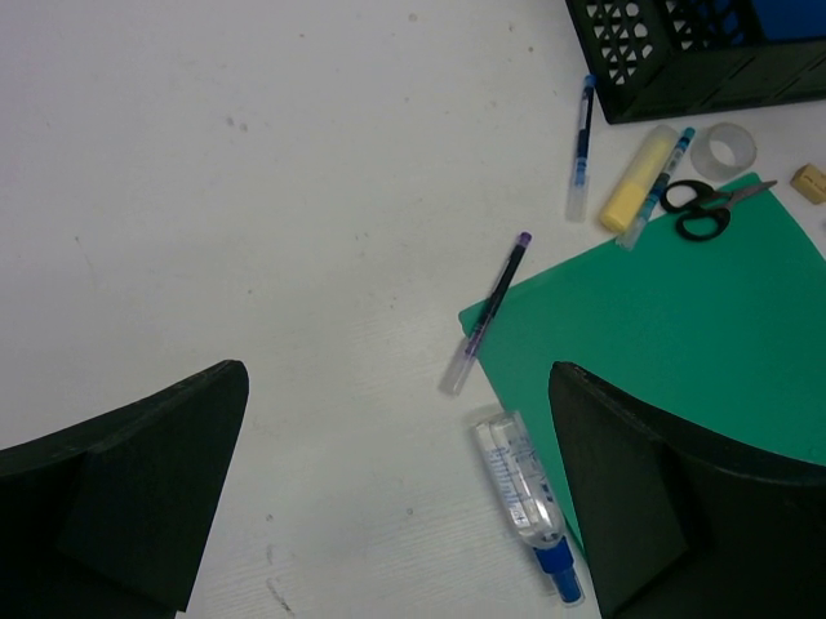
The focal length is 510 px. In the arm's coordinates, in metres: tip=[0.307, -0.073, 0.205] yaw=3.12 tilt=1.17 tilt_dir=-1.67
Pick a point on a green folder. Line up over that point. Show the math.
Green folder: at (706, 329)
Going straight down, the gripper lands at: (361, 421)
Offset right in the image ~ 0.275 m
Offset up in the image ~ 0.072 m
Image right, in the arm's axes = (cos(yaw), sin(yaw)) = (cos(3.12), sin(3.12)) = (-1.000, 0.022)
Image up, in the arm's axes = (-sin(yaw), cos(yaw)) = (-0.022, -1.000)
Move = offset right * image right + offset up * image up = 0.275 * (-1.000, 0.022) + 0.072 * (-0.022, -1.000) = (-0.277, -0.066) m
Goal = tip + move = (0.307, -0.073) + (-0.277, -0.066) = (0.030, -0.139) m
Distance to move = sqrt((-0.277)**2 + (-0.066)**2) = 0.285 m
Already lined up (within 0.02 m)? 0.285 >= 0.02, so no
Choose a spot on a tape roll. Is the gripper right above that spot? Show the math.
Tape roll: at (729, 134)
Going straight down, the gripper lands at: (361, 421)
Offset right in the image ~ 0.320 m
Offset up in the image ~ 0.249 m
Image right, in the arm's axes = (cos(yaw), sin(yaw)) = (cos(3.12), sin(3.12)) = (-1.000, 0.022)
Image up, in the arm's axes = (-sin(yaw), cos(yaw)) = (-0.022, -1.000)
Move = offset right * image right + offset up * image up = 0.320 * (-1.000, 0.022) + 0.249 * (-0.022, -1.000) = (-0.325, -0.242) m
Goal = tip + move = (0.307, -0.073) + (-0.325, -0.242) = (-0.018, -0.315) m
Distance to move = sqrt((-0.325)**2 + (-0.242)**2) = 0.405 m
Lined up (within 0.02 m)? 0.405 >= 0.02, so no
